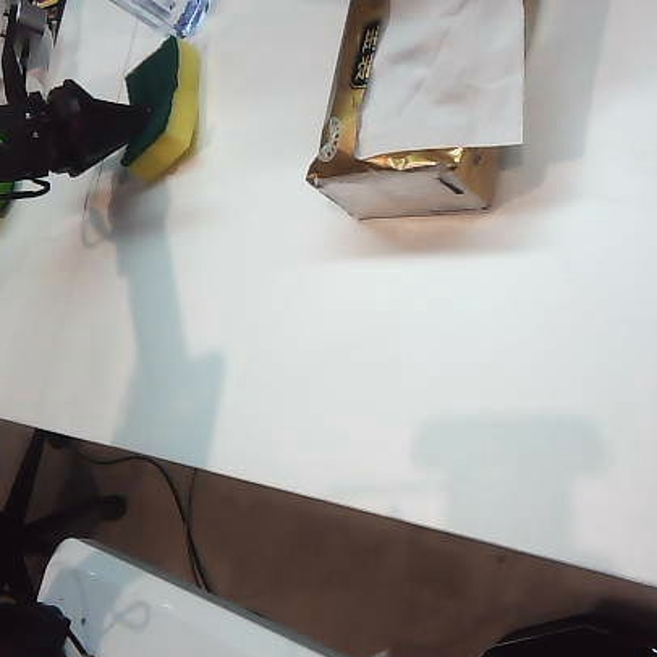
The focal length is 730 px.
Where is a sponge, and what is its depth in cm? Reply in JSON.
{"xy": [162, 81], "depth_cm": 62.2}
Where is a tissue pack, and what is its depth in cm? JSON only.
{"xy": [415, 182], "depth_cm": 39.5}
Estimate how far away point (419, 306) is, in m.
0.426
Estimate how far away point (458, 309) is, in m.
0.407
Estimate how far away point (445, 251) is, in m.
0.421
